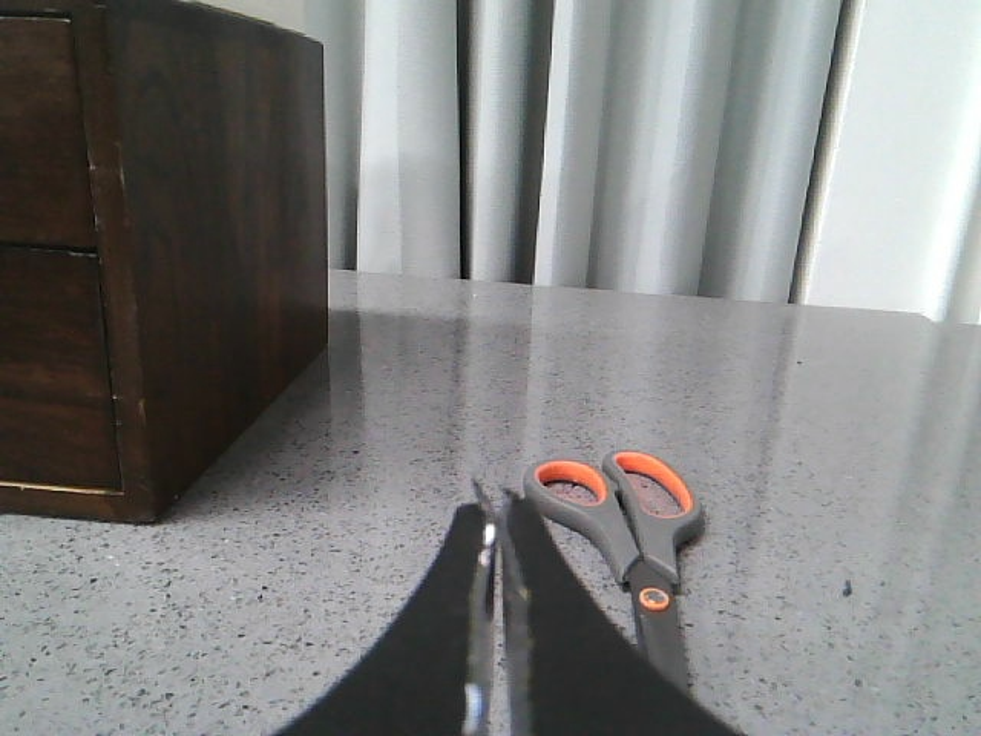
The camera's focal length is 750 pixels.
For alignment with the scissors at pixel x=626, y=528, the direction of travel is right.
Looking through the camera, the scissors at pixel x=626, y=528 is about 31.1 cm away.
